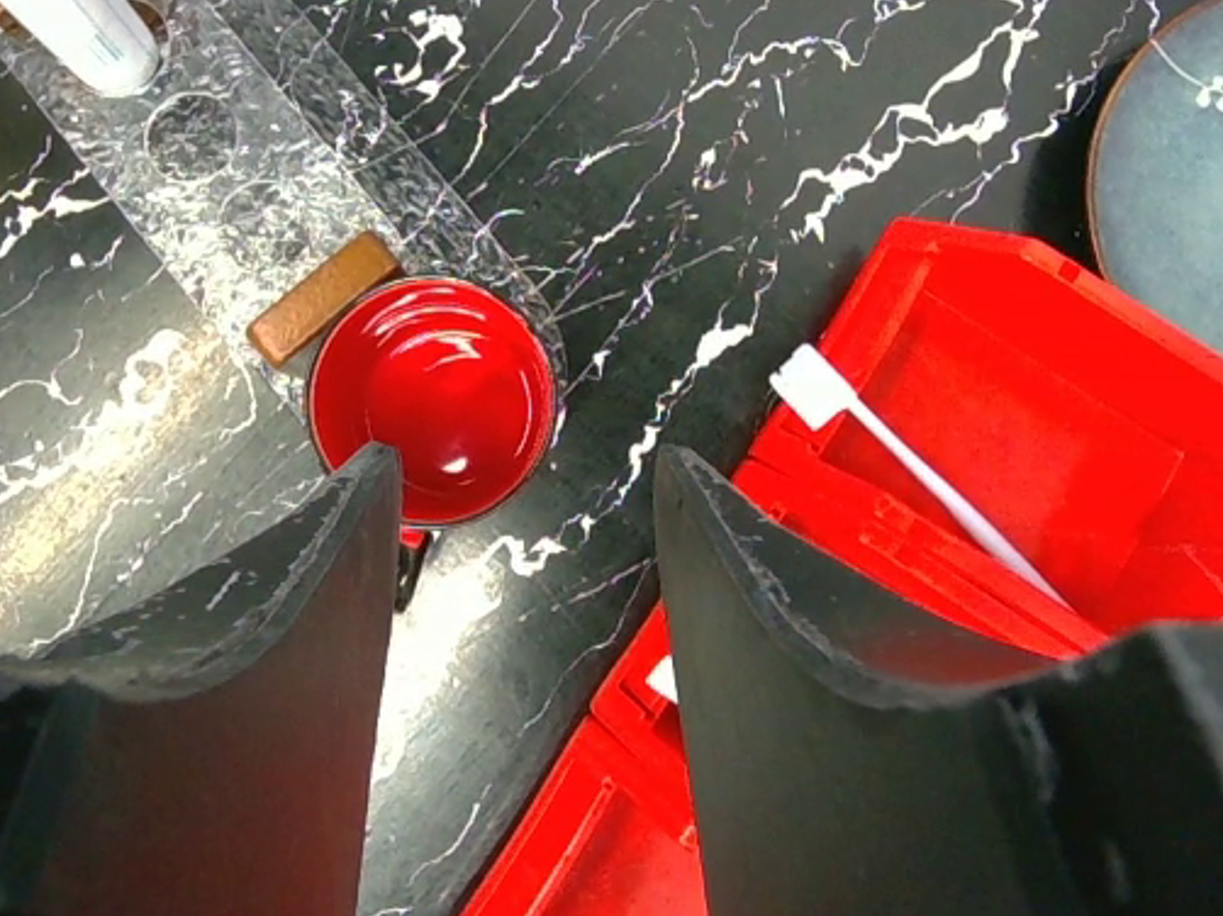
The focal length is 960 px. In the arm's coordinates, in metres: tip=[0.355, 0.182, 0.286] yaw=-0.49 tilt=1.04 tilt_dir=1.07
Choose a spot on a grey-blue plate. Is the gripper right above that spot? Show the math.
Grey-blue plate: pixel (1202, 154)
Going straight down, the gripper lands at: (531, 497)
Offset right in the image ≈ 0.307 m
Offset up in the image ≈ 0.150 m
Image right, in the arm's axes = (cos(yaw), sin(yaw)) = (cos(-0.49), sin(-0.49)) = (0.882, -0.471)
Image up, in the arm's axes = (-sin(yaw), cos(yaw)) = (0.471, 0.882)
Move = offset right × image right + offset up × image up = 0.307 × (0.882, -0.471) + 0.150 × (0.471, 0.882) = (0.341, -0.012) m
Target = tip + move = (0.355, 0.182) + (0.341, -0.012) = (0.696, 0.170) m
Length of the move = √(0.341² + (-0.012)²) = 0.341 m
Lined up (within 0.02 m)? 0.341 ≥ 0.02, so no
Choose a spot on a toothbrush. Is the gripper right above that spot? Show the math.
Toothbrush: pixel (807, 381)
Going straight down, the gripper lands at: (531, 497)
Offset right in the image ≈ 0.108 m
Offset up in the image ≈ 0.043 m
Image right, in the arm's axes = (cos(yaw), sin(yaw)) = (cos(-0.49), sin(-0.49)) = (0.882, -0.471)
Image up, in the arm's axes = (-sin(yaw), cos(yaw)) = (0.471, 0.882)
Move = offset right × image right + offset up × image up = 0.108 × (0.882, -0.471) + 0.043 × (0.471, 0.882) = (0.116, -0.013) m
Target = tip + move = (0.355, 0.182) + (0.116, -0.013) = (0.471, 0.169) m
Length of the move = √(0.116² + (-0.013)²) = 0.117 m
Lined up (within 0.02 m)? 0.117 ≥ 0.02, so no
